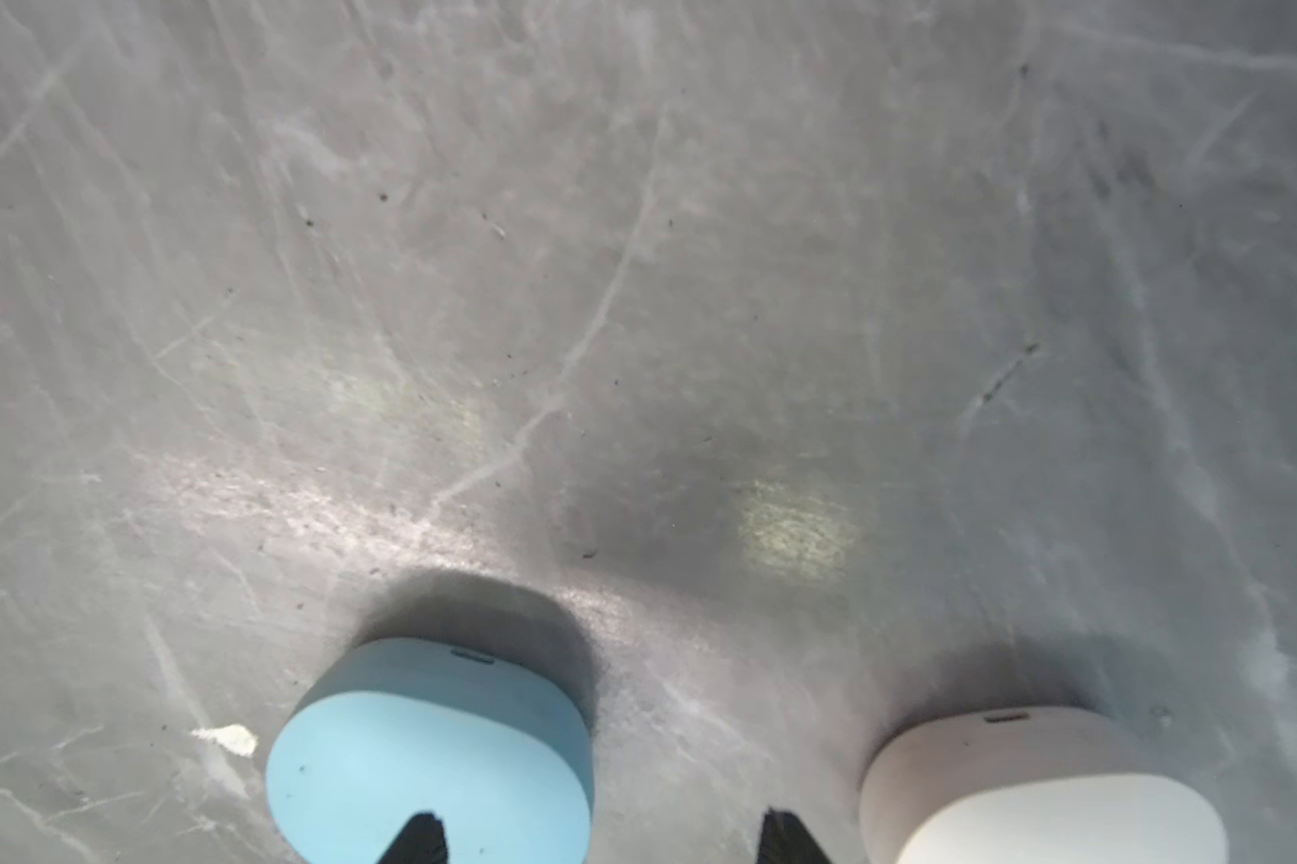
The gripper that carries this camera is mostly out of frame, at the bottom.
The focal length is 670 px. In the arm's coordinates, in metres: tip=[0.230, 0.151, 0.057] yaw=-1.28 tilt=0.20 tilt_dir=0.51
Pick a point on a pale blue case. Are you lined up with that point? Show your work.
Pale blue case: pixel (412, 745)
Where the gripper would land: (605, 659)
Offset right in the image ≈ -0.032 m
Offset up in the image ≈ -0.003 m
Image right, in the arm's axes = (cos(yaw), sin(yaw)) = (cos(-1.28), sin(-1.28)) = (0.287, -0.958)
Image up, in the arm's axes = (-sin(yaw), cos(yaw)) = (0.958, 0.287)
Move = offset right × image right + offset up × image up = -0.032 × (0.287, -0.958) + (-0.003) × (0.958, 0.287) = (-0.012, 0.030) m
New position = tip + move = (0.230, 0.151) + (-0.012, 0.030) = (0.218, 0.181) m
Distance to move = √((-0.012)² + 0.030²) = 0.032 m
Lined up (within 0.02 m)? 0.032 ≥ 0.02, so no
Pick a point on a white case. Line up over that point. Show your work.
White case: pixel (1045, 848)
Where the gripper would land: (605, 659)
Offset right in the image ≈ 0.079 m
Offset up in the image ≈ -0.019 m
Image right, in the arm's axes = (cos(yaw), sin(yaw)) = (cos(-1.28), sin(-1.28)) = (0.287, -0.958)
Image up, in the arm's axes = (-sin(yaw), cos(yaw)) = (0.958, 0.287)
Move = offset right × image right + offset up × image up = 0.079 × (0.287, -0.958) + (-0.019) × (0.958, 0.287) = (0.004, -0.081) m
New position = tip + move = (0.230, 0.151) + (0.004, -0.081) = (0.234, 0.070) m
Distance to move = √(0.004² + (-0.081)²) = 0.081 m
Lined up already (within 0.02 m)? 0.081 ≥ 0.02, so no
